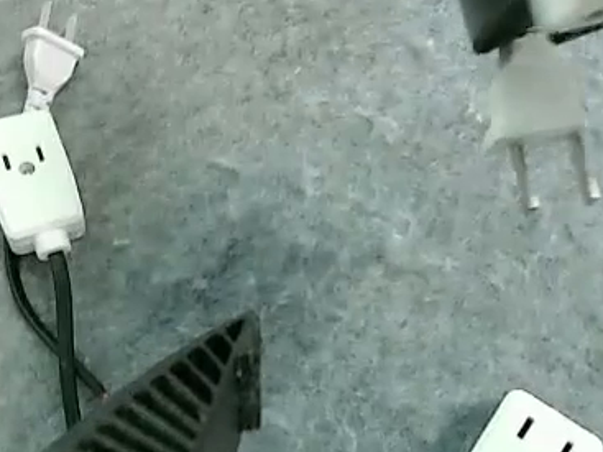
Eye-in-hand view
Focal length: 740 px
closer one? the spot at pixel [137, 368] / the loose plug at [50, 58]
spot at pixel [137, 368]

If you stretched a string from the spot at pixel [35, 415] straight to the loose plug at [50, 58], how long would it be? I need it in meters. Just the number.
0.138

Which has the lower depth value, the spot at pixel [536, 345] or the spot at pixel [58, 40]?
spot at pixel [536, 345]

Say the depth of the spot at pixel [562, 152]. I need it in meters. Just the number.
0.261

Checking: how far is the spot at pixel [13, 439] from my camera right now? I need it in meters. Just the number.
0.244

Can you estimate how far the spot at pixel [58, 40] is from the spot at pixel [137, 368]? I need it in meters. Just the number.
0.139

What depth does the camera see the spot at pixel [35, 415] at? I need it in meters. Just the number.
0.246

